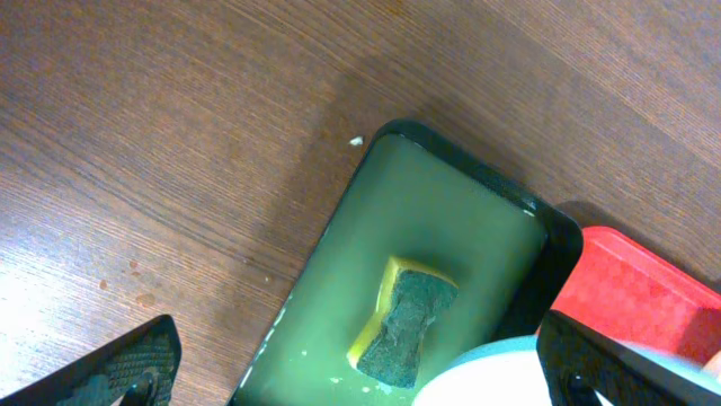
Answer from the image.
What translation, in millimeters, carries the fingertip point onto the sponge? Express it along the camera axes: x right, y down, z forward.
(45, 34, 184)
